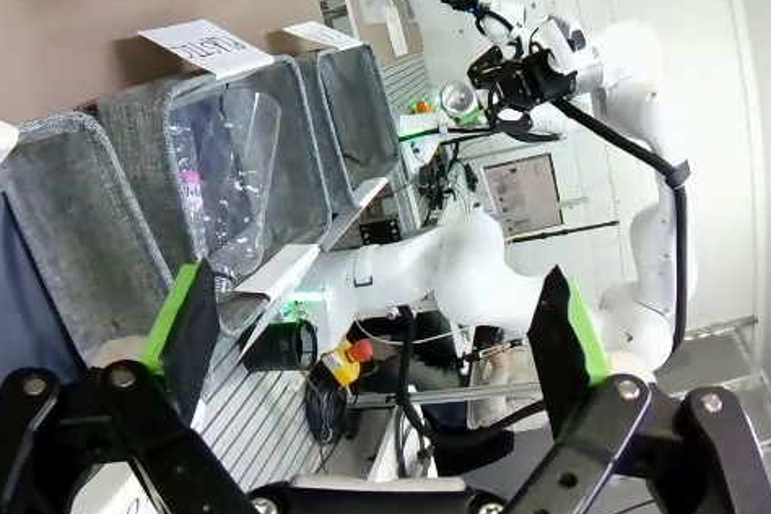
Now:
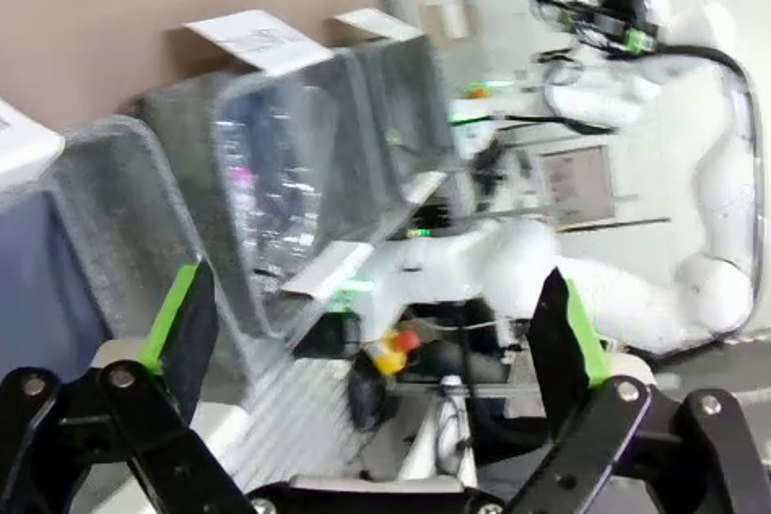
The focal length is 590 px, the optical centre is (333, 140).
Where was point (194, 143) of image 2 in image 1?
[145, 145]
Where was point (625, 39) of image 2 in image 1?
moved
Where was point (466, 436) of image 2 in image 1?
[426, 445]
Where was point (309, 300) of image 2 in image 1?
[264, 299]
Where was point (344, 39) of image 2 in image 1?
[289, 50]
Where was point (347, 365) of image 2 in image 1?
[303, 376]
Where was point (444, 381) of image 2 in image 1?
[404, 389]
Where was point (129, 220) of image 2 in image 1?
[83, 219]
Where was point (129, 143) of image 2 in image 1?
[82, 139]
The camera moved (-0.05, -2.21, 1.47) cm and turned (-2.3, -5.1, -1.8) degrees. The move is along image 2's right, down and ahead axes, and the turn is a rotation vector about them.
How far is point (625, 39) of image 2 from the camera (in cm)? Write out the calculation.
Same point in image 1: it moved, so can't triangulate
Depth by eye ~ 74.2 cm
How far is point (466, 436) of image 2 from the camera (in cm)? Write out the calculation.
Same point in image 1: (426, 445)
Lens distortion: too large to triangulate
Depth by eye ~ 124.0 cm
